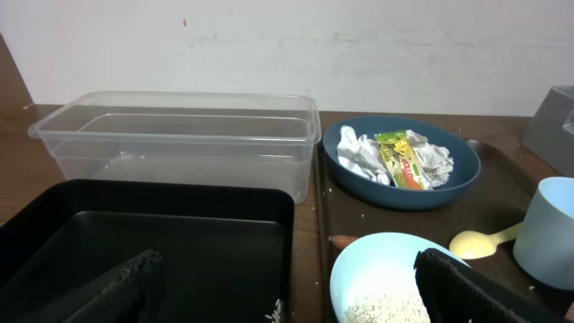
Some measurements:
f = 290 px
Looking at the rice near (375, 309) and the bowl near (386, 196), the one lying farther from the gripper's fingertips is the bowl.
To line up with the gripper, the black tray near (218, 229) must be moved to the right in this image.
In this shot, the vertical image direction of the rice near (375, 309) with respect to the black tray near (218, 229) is down.
